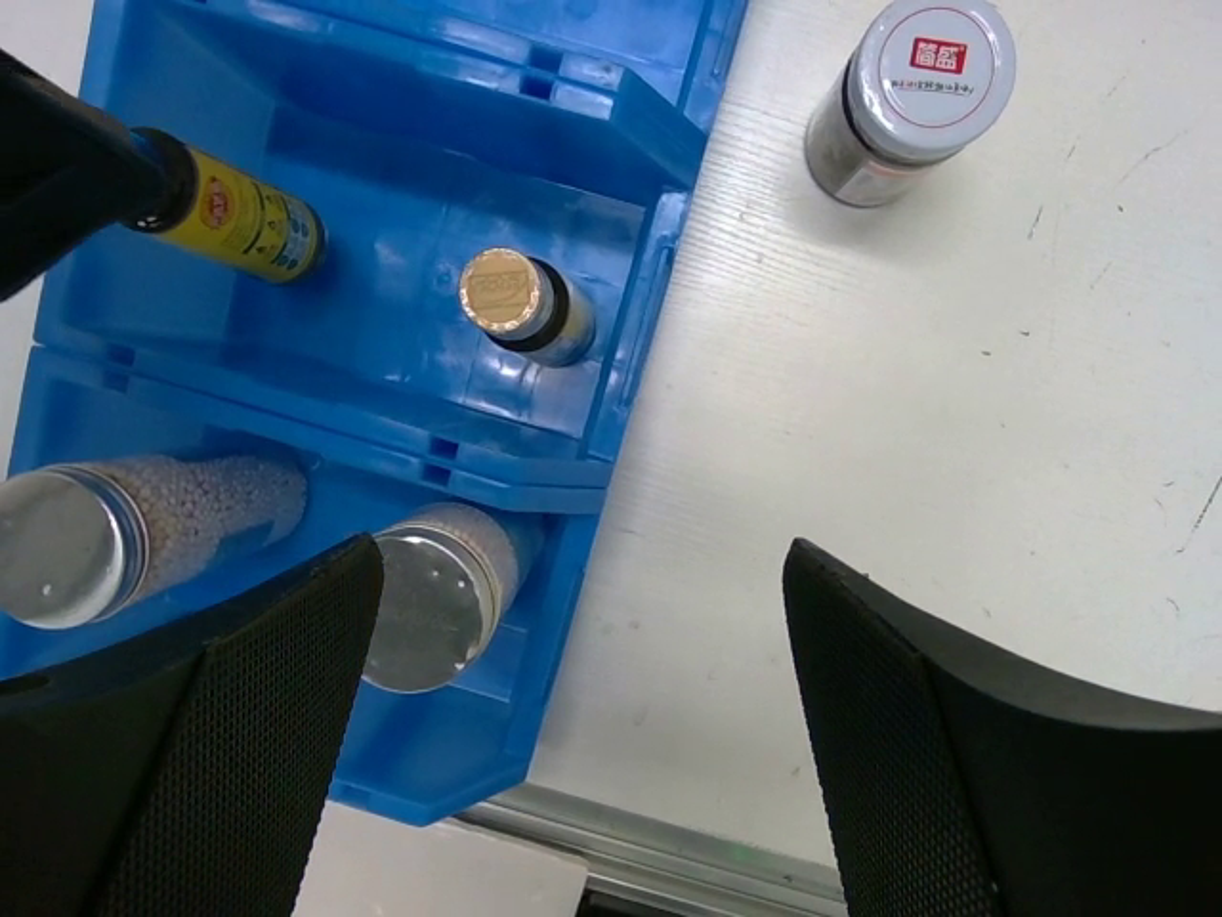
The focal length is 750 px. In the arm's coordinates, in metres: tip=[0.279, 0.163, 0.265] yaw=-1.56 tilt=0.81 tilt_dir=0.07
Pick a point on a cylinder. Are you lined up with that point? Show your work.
Cylinder: at (455, 562)
Spot straight below the gripper: (627, 461)
Gap right in the image ≈ -0.053 m
Gap up in the image ≈ -0.023 m
Image right, in the arm's axes = (cos(yaw), sin(yaw)) = (cos(-1.56), sin(-1.56)) = (0.011, -1.000)
Image up, in the arm's axes = (-sin(yaw), cos(yaw)) = (1.000, 0.011)
Move = gap right × image right + gap up × image up = -0.053 × (0.011, -1.000) + (-0.023) × (1.000, 0.011) = (-0.024, 0.053) m
Goal = tip + move = (0.279, 0.163) + (-0.024, 0.053) = (0.255, 0.216) m
Length of the move = √((-0.024)² + 0.053²) = 0.058 m
Lined up (within 0.02 m)? 0.058 ≥ 0.02, so no
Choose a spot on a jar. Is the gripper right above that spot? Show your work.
Jar: at (923, 86)
Spot straight below the gripper: (627, 461)
Gap right in the image ≈ 0.116 m
Gap up in the image ≈ 0.154 m
Image right, in the arm's axes = (cos(yaw), sin(yaw)) = (cos(-1.56), sin(-1.56)) = (0.011, -1.000)
Image up, in the arm's axes = (-sin(yaw), cos(yaw)) = (1.000, 0.011)
Move = gap right × image right + gap up × image up = 0.116 × (0.011, -1.000) + 0.154 × (1.000, 0.011) = (0.155, -0.114) m
Goal = tip + move = (0.279, 0.163) + (0.155, -0.114) = (0.434, 0.049) m
Length of the move = √(0.155² + (-0.114)²) = 0.192 m
Lined up (within 0.02 m)? 0.192 ≥ 0.02, so no
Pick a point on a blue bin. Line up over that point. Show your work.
Blue bin: at (443, 132)
Spot straight below the gripper: (627, 461)
Gap right in the image ≈ -0.089 m
Gap up in the image ≈ 0.160 m
Image right, in the arm's axes = (cos(yaw), sin(yaw)) = (cos(-1.56), sin(-1.56)) = (0.011, -1.000)
Image up, in the arm's axes = (-sin(yaw), cos(yaw)) = (1.000, 0.011)
Move = gap right × image right + gap up × image up = -0.089 × (0.011, -1.000) + 0.160 × (1.000, 0.011) = (0.159, 0.091) m
Goal = tip + move = (0.279, 0.163) + (0.159, 0.091) = (0.438, 0.254) m
Length of the move = √(0.159² + 0.091²) = 0.183 m
Already lined up (within 0.02 m)? 0.183 ≥ 0.02, so no
